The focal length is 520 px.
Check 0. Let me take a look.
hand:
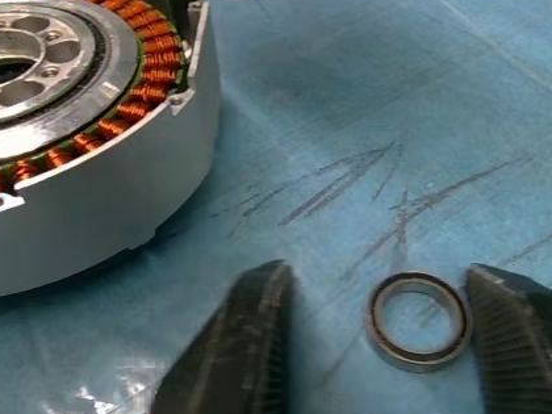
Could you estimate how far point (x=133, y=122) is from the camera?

Point (x=133, y=122) sits about 106 mm away.

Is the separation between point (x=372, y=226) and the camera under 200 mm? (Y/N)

Y

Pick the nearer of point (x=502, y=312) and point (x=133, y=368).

I'd say point (x=502, y=312).

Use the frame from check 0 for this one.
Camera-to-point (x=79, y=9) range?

I'd say 126 mm.

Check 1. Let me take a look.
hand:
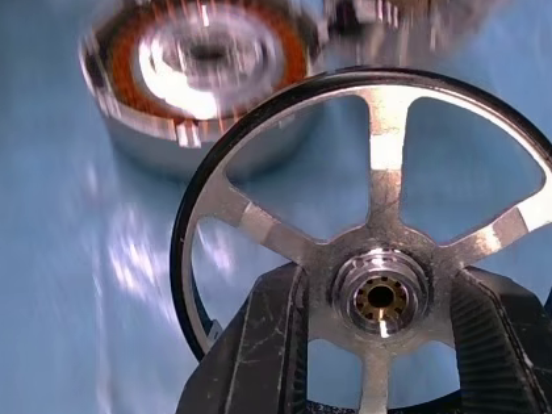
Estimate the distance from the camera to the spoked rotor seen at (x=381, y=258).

96 mm or so.

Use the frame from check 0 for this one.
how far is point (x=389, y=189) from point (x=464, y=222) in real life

They're about 19 mm apart.

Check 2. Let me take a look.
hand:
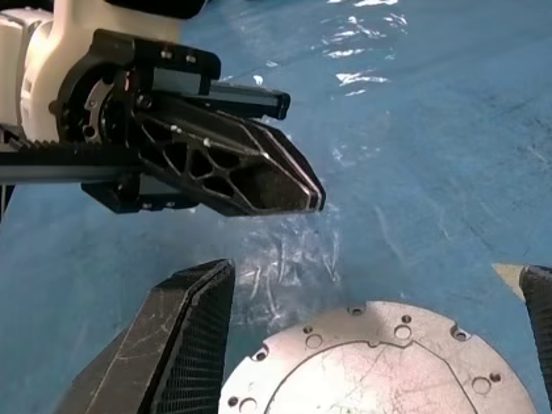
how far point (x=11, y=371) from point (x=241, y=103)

approx 184 mm

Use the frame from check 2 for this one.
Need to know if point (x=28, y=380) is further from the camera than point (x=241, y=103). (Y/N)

Y

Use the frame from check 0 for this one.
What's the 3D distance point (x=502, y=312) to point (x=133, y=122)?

Looks like 77 mm.

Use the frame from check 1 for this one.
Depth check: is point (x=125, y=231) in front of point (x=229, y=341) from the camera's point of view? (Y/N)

N

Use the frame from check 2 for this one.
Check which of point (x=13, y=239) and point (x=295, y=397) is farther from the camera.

That's point (x=13, y=239).

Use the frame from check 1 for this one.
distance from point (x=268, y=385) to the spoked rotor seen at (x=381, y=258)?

Roughly 40 mm in a straight line.

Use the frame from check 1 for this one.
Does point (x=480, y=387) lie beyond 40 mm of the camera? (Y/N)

Y

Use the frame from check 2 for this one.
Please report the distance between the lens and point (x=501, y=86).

Point (x=501, y=86) sits about 345 mm away.

